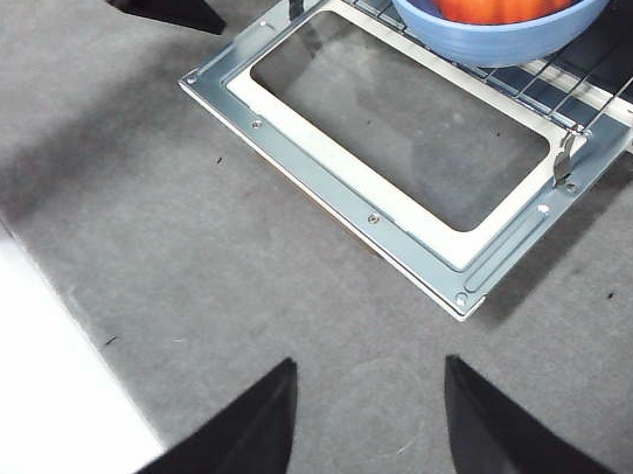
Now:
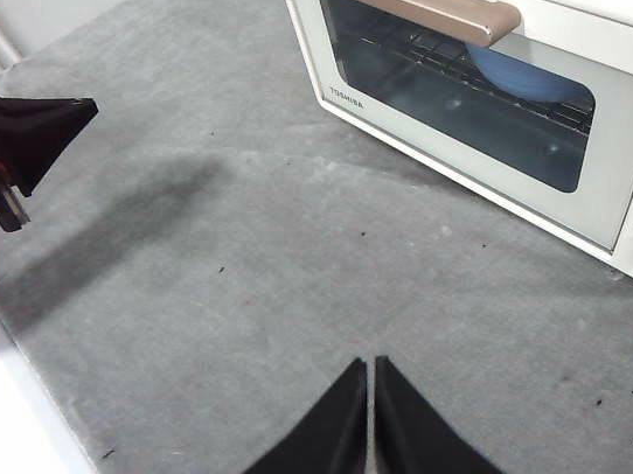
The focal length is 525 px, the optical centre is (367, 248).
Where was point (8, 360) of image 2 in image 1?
[6, 249]
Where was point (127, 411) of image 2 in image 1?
[129, 300]
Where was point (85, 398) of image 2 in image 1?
[85, 287]
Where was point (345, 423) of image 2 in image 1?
on the gripper
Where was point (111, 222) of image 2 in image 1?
[102, 110]
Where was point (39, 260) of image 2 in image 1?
[29, 150]
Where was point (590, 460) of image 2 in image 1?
[597, 351]
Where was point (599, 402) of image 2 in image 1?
[611, 295]
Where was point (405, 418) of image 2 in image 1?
on the gripper
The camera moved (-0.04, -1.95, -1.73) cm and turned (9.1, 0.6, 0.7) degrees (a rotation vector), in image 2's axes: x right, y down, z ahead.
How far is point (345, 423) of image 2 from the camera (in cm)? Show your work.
Match in image 1: it moves with the camera, so can't triangulate
Depth by eye ≈ 9.0 cm
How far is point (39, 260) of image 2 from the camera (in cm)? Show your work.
Match in image 1: (29, 150)
Lens distortion: small
Without the rotation = (29, 150) rotated by (-9.1, -0.6, -0.7) degrees = (26, 238)
Parallax in y = 238 − 260 = -22 px
Pixels from centre = 238 − 248 = -10 px
Depth = (focal length × move down − pixels from centre × move ahead) / parallax = (525 × (-1.95) − (-10) × (-1.73)) / (-22) = (-1023.75 − 17.3) / (-22) = -1041.05 / (-22) = 47.3 cm
